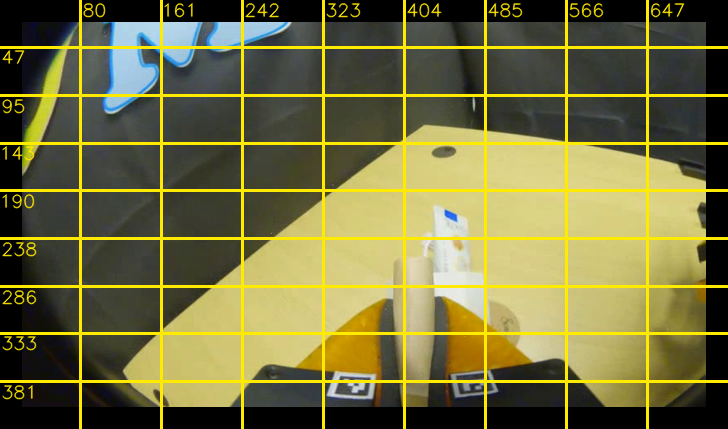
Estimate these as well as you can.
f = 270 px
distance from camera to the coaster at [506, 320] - 236 mm.
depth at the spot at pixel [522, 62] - 602 mm.
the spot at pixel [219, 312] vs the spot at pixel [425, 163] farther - The spot at pixel [425, 163].
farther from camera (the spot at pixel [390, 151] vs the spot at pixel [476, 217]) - The spot at pixel [390, 151].
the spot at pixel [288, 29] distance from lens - 398 mm.
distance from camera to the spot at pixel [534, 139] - 509 mm.
